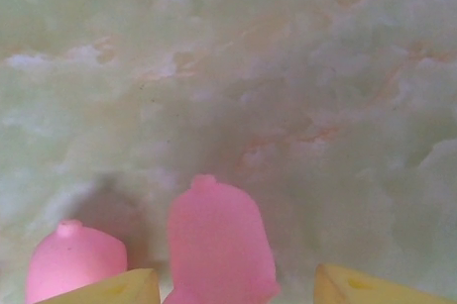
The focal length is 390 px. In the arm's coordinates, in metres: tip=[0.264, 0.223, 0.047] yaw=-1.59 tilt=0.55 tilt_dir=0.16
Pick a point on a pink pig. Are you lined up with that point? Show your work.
Pink pig: pixel (221, 257)
Where the gripper would land: (240, 276)
Error right in the picture ≈ -0.006 m
Error up in the picture ≈ 0.005 m
Picture right, in the arm's axes = (cos(yaw), sin(yaw)) = (cos(-1.59), sin(-1.59)) = (-0.019, -1.000)
Picture up, in the arm's axes = (-sin(yaw), cos(yaw)) = (1.000, -0.019)
Move = error right × picture right + error up × picture up = -0.006 × (-0.019, -1.000) + 0.005 × (1.000, -0.019) = (0.005, 0.006) m
New position = tip + move = (0.264, 0.223) + (0.005, 0.006) = (0.269, 0.229) m
Length of the move = √(0.005² + 0.006²) = 0.008 m
Lined up (within 0.02 m)? 0.008 < 0.02, so yes
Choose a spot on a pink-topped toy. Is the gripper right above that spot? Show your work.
Pink-topped toy: pixel (78, 256)
Where the gripper would land: (240, 276)
Error right in the picture ≈ -0.047 m
Error up in the picture ≈ 0.004 m
Picture right, in the arm's axes = (cos(yaw), sin(yaw)) = (cos(-1.59), sin(-1.59)) = (-0.019, -1.000)
Picture up, in the arm's axes = (-sin(yaw), cos(yaw)) = (1.000, -0.019)
Move = error right × picture right + error up × picture up = -0.047 × (-0.019, -1.000) + 0.004 × (1.000, -0.019) = (0.005, 0.047) m
New position = tip + move = (0.264, 0.223) + (0.005, 0.047) = (0.269, 0.270) m
Length of the move = √(0.005² + 0.047²) = 0.047 m
Lined up (within 0.02 m)? 0.047 ≥ 0.02, so no
